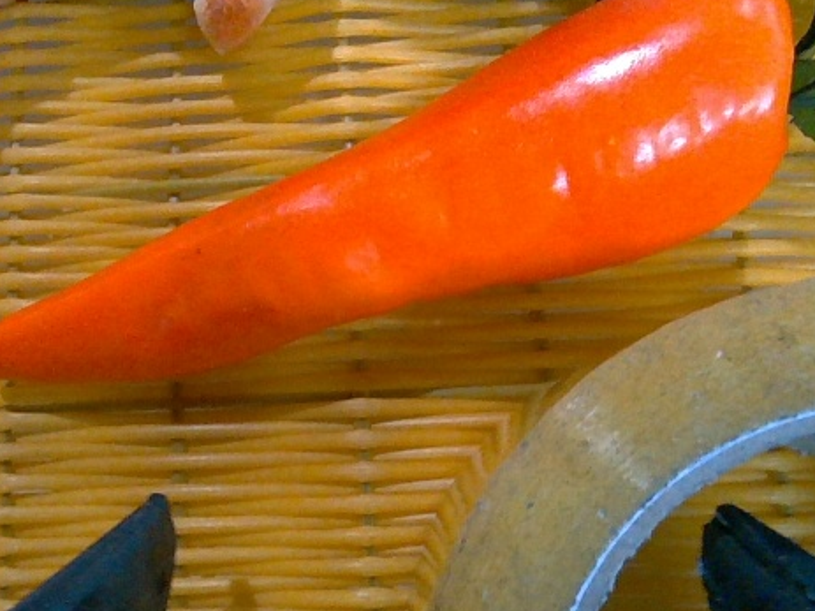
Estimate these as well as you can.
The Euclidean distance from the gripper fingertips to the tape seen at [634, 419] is 36 mm.
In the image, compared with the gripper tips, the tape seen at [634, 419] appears higher.
